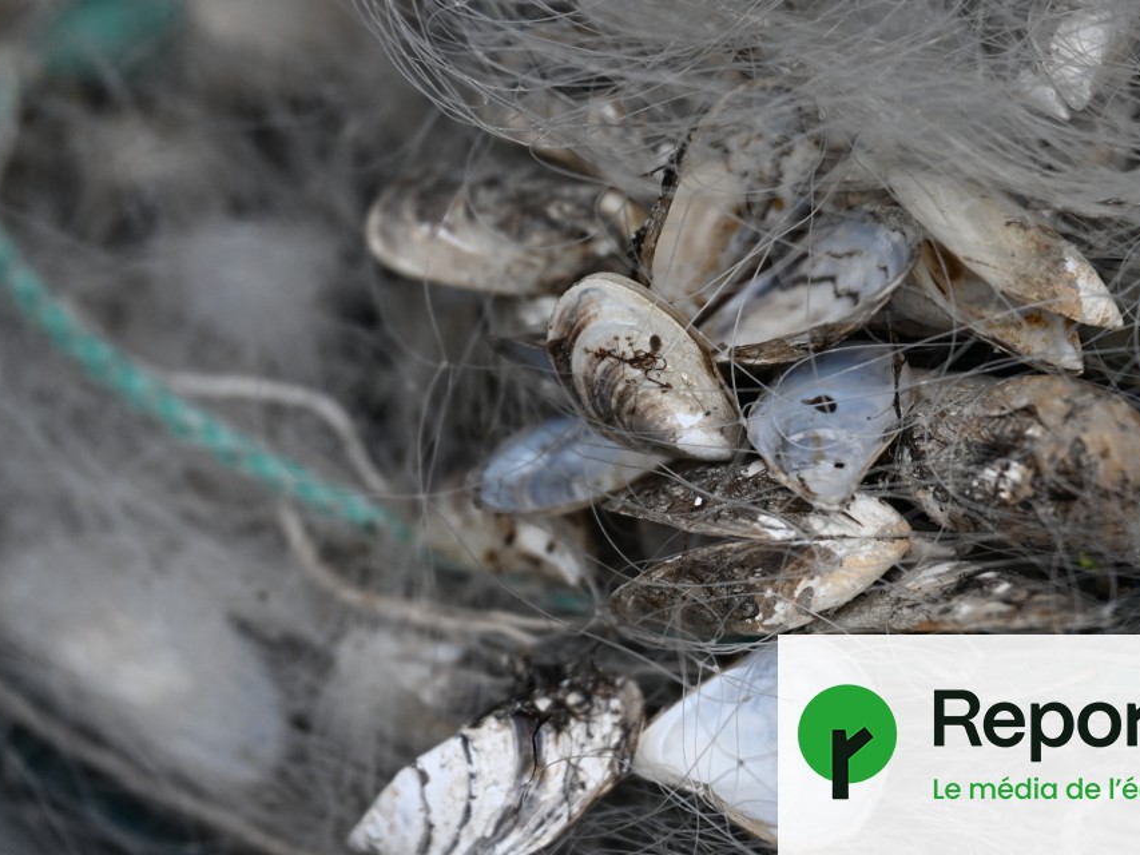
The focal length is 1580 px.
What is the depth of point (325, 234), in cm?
20.2
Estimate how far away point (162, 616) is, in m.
0.191
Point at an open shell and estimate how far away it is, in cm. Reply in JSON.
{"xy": [769, 576], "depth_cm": 14.0}
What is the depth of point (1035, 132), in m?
0.143
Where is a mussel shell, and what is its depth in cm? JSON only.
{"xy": [737, 504], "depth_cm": 14.1}
